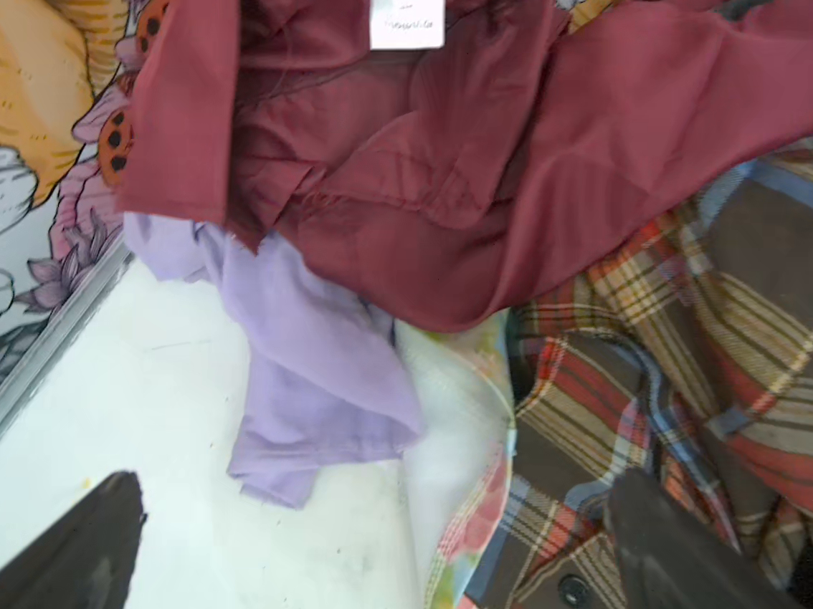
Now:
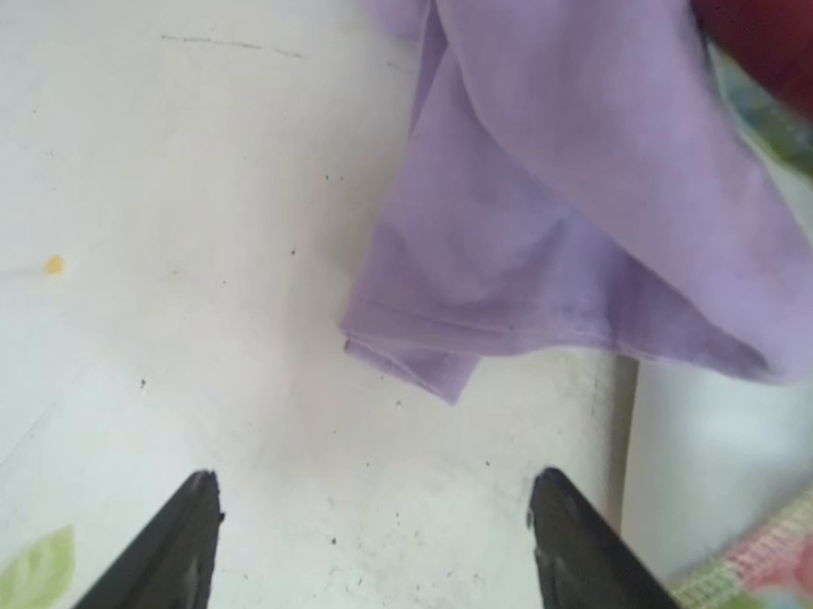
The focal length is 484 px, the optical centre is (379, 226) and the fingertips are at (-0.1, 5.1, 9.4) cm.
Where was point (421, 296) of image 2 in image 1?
[262, 443]
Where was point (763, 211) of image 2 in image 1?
[374, 355]
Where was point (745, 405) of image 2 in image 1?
[437, 460]
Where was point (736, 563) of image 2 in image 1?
[441, 547]
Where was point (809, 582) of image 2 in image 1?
[469, 542]
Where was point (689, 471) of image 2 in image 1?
[421, 508]
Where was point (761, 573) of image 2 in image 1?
[451, 547]
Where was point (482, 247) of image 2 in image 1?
[297, 411]
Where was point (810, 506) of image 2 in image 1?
[468, 501]
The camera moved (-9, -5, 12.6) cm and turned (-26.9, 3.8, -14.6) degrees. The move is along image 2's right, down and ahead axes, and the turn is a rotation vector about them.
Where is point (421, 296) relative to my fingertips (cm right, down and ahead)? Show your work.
In image 1: (262, 443)
Lens distortion: small
With the camera's turn undone = (262, 443) rotated by (26.9, -3.8, 14.6) degrees = (217, 169)
Parallax in x = 217 - 421 = -204 px
Pixels from centre = 217 - 379 = -162 px
Depth = (focal length · move right - pixels from centre · move ahead) / parallax = (484 · (-9) - (-162) · 12.6) / (-204) = (-4356 - (-2041.2)) / (-204) = -2314.8 / (-204) = 11.3 cm
Right of the camera = (x - centre x) · depth / focal length = (421 - 379) · 11.3 / 484 = 1.0 cm
Down from the camera = (y - centre y) · depth / focal length = (296 - 226) · 11.3 / 484 = 1.6 cm
From the fingertips = (right, down, depth) - fingertips = (1.0, 1.6, 11.3) - (-0.1, 5.1, 9.4) = (1.1, -3.5, 1.9) cm
Between the fingers? no
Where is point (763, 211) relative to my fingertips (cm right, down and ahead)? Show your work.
In image 1: (374, 355)
Lens distortion: small
With the camera's turn undone = (374, 355) rotated by (26.9, -3.8, 14.6) degrees = (339, 116)
Parallax in x = 339 - 763 = -424 px
Pixels from centre = 339 - 379 = -40 px
Depth = (focal length · move right - pixels from centre · move ahead) / parallax = (484 · (-9) - (-40) · 12.6) / (-424) = (-4356 - (-504)) / (-424) = -3852 / (-424) = 9.1 cm
Right of the camera = (x - centre x) · depth / focal length = (763 - 379) · 9.1 / 484 = 7.2 cm
Down from the camera = (y - centre y) · depth / focal length = (211 - 226) · 9.1 / 484 = -0.3 cm
From the fingertips = (right, down, depth) - fingertips = (7.2, -0.3, 9.1) - (-0.1, 5.1, 9.4) = (7.3, -5.4, -0.3) cm
Between the fingers? no
